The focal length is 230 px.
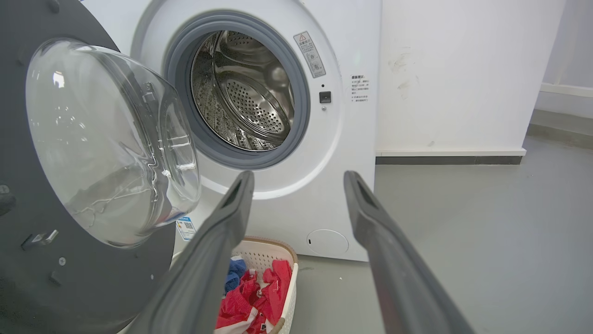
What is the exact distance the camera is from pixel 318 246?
0.64 meters

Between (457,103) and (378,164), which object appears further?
(378,164)

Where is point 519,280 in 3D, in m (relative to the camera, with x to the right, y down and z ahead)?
(0.567, 0.293, 0.545)

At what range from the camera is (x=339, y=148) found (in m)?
0.47

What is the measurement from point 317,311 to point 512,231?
644 millimetres

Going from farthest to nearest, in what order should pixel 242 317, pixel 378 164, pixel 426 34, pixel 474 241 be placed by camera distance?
pixel 378 164 > pixel 426 34 > pixel 474 241 > pixel 242 317

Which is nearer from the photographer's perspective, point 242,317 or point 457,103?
point 242,317

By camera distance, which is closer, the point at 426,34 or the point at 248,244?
the point at 248,244

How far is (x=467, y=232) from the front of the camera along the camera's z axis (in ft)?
2.30

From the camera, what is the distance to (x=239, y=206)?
0.300ft

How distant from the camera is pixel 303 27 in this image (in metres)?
0.40

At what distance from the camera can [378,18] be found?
346mm

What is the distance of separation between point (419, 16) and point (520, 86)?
1.537 ft

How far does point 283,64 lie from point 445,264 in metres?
0.67

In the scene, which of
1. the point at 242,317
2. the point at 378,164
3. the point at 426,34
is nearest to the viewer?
the point at 242,317

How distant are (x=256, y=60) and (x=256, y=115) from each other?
0.20m

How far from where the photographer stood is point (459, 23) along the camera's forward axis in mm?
778

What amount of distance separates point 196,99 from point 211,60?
0.29m

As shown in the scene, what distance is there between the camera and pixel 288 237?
64.6cm

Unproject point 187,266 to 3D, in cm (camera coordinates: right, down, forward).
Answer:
(-3.1, 3.0, 6.6)

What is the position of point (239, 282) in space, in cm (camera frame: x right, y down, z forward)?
(-13.5, 29.3, 56.6)

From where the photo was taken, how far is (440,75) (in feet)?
2.86
